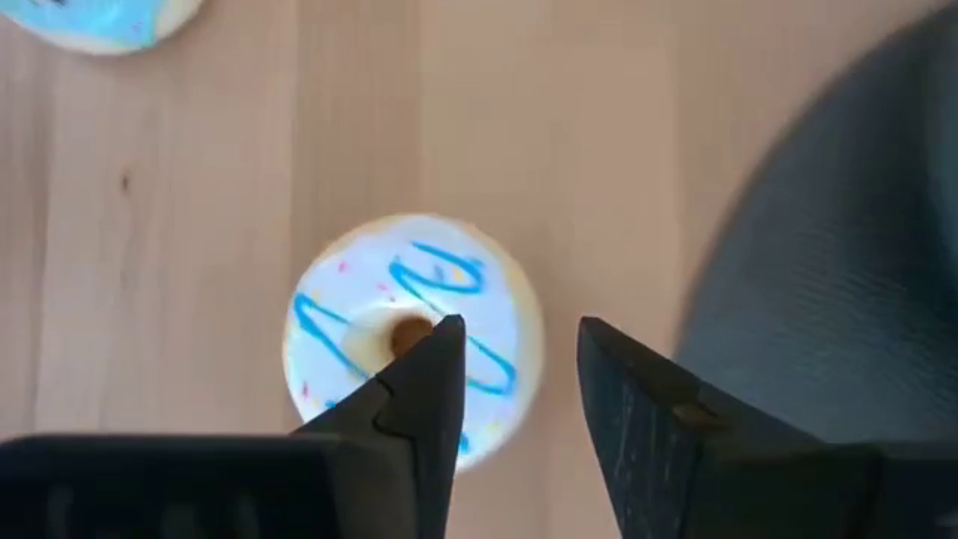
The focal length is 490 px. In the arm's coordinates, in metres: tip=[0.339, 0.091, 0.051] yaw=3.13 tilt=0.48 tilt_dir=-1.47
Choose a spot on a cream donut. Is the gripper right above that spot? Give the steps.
Cream donut: at (413, 270)
Where the gripper would land: (519, 348)
Error right in the image ≈ -0.030 m
Error up in the image ≈ 0.022 m
Image right, in the arm's axes = (cos(yaw), sin(yaw)) = (cos(3.13), sin(3.13)) = (-1.000, 0.012)
Image up, in the arm's axes = (-sin(yaw), cos(yaw)) = (-0.012, -1.000)
Move = error right × image right + error up × image up = -0.030 × (-1.000, 0.012) + 0.022 × (-0.012, -1.000) = (0.030, -0.022) m
Target = tip + move = (0.339, 0.091) + (0.030, -0.022) = (0.369, 0.069) m
Distance to move = √(0.030² + (-0.022)²) = 0.037 m
Lined up (within 0.02 m)? 0.037 ≥ 0.02, so no
